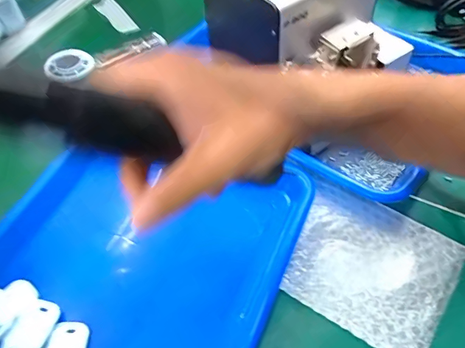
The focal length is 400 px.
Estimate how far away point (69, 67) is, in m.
0.45
